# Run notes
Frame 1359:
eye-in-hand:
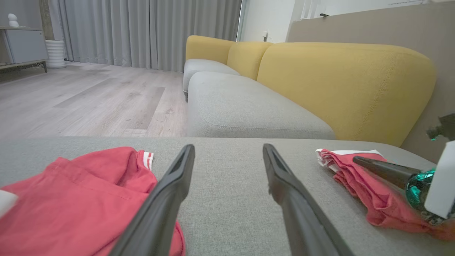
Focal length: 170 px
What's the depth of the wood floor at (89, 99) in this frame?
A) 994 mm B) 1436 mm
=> B) 1436 mm
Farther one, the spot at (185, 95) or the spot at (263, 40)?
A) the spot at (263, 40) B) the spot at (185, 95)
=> A) the spot at (263, 40)
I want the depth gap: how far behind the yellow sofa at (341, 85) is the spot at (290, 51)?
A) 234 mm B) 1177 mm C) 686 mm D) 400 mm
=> D) 400 mm
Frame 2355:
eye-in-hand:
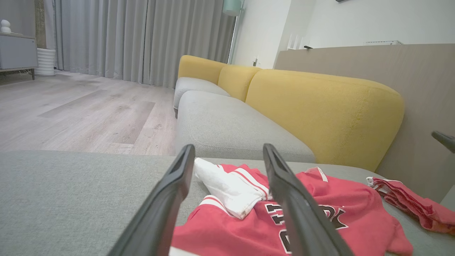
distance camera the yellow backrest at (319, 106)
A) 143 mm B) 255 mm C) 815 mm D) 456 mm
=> C) 815 mm
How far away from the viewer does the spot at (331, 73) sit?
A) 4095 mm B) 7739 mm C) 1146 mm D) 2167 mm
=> C) 1146 mm
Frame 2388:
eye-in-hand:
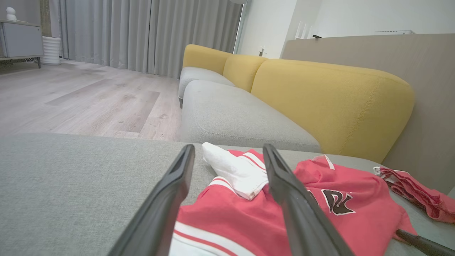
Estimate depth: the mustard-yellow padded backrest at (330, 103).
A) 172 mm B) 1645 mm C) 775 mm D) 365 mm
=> C) 775 mm
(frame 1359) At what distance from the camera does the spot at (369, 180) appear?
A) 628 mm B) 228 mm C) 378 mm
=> B) 228 mm
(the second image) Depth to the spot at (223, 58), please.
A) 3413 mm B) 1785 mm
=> A) 3413 mm
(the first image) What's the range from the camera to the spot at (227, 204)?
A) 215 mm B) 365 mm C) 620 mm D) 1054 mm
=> A) 215 mm
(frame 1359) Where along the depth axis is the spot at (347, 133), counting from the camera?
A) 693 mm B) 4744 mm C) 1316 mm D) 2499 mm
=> A) 693 mm
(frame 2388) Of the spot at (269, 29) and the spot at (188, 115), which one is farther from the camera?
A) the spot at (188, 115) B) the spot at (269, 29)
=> B) the spot at (269, 29)
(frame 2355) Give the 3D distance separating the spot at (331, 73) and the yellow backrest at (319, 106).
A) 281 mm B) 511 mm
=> B) 511 mm
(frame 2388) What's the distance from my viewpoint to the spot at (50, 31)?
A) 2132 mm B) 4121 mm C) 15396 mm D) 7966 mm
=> A) 2132 mm
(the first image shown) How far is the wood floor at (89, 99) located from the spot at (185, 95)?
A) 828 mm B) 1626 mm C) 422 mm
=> A) 828 mm
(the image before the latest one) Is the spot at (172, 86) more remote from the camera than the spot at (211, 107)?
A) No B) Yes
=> B) Yes
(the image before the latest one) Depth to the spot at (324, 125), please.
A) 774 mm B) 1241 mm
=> A) 774 mm
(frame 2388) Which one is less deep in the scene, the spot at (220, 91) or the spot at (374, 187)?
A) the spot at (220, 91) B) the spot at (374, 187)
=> B) the spot at (374, 187)
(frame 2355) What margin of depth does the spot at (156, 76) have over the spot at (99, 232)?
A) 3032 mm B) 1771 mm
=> A) 3032 mm
